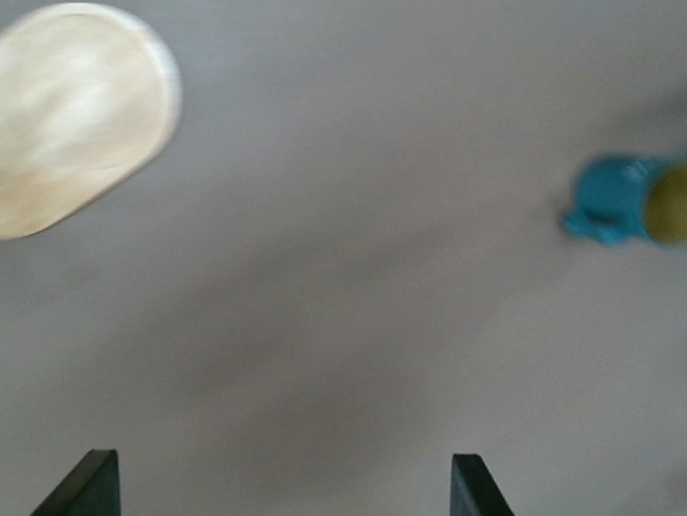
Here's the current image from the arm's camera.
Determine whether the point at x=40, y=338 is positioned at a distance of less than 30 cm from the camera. No
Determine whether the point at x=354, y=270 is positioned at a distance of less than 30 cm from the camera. No
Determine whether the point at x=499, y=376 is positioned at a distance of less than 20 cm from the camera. No
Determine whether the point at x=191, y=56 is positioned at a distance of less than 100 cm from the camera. Yes
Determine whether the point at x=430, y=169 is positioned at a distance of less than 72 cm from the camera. Yes
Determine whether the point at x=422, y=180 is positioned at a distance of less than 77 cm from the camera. Yes
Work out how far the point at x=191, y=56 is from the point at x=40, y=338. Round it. 27 cm
